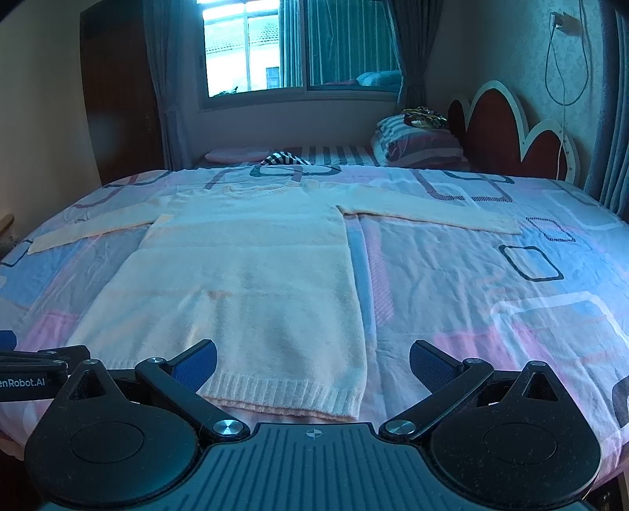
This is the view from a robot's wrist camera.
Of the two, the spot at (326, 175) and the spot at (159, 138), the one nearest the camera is the spot at (326, 175).
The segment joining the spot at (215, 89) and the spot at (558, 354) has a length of 2.68 meters.
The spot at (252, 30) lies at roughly 1.76 meters from the camera.
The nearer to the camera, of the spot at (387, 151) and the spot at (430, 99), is the spot at (387, 151).
